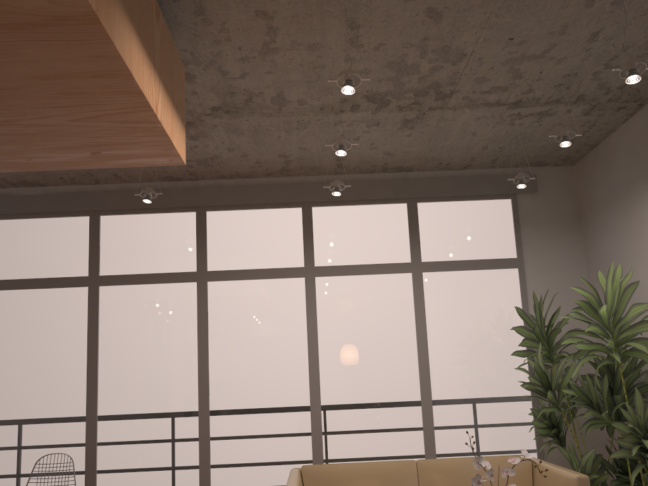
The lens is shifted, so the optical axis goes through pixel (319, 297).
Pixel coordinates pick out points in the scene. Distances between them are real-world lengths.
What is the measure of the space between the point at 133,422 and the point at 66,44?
3794 mm

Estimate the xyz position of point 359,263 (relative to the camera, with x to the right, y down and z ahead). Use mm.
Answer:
(380, -321, 5321)

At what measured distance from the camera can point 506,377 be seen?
5.17 m

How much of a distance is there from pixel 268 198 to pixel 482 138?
2015mm

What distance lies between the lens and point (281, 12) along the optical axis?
3044 millimetres

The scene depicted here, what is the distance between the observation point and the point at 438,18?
10.3 feet

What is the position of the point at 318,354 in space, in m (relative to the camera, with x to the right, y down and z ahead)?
(-0.01, 0.53, 5.18)

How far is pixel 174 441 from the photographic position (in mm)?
5054

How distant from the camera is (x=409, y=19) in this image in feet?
10.3

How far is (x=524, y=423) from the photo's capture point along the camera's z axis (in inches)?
201

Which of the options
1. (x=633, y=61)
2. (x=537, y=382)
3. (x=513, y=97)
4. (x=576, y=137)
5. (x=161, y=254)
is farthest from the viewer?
(x=161, y=254)

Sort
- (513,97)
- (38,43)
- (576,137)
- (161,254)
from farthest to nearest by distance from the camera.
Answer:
(161,254)
(576,137)
(513,97)
(38,43)

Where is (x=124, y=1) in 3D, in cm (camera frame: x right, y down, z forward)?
(-74, -113, 213)

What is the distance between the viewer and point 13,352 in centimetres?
516

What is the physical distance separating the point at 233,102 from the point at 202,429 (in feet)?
9.31

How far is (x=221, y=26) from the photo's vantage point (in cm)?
314

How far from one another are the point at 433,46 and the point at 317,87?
2.71 feet

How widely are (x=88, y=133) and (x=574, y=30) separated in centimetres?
281

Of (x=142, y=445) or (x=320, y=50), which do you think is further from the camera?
(x=142, y=445)

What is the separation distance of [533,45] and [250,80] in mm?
1806

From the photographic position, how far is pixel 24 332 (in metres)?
5.19

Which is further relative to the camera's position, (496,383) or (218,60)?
(496,383)

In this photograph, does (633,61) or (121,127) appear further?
(633,61)
